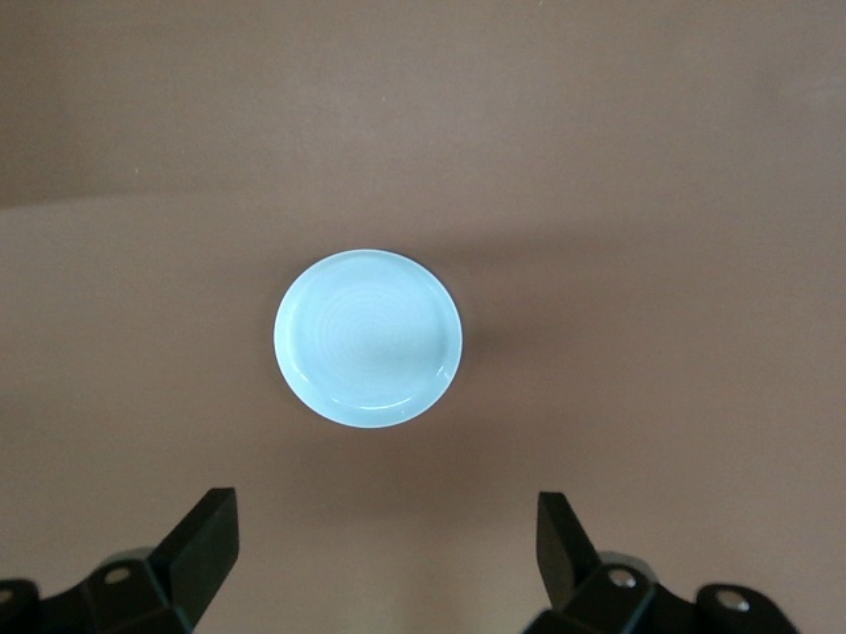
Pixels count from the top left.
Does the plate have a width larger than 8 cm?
yes
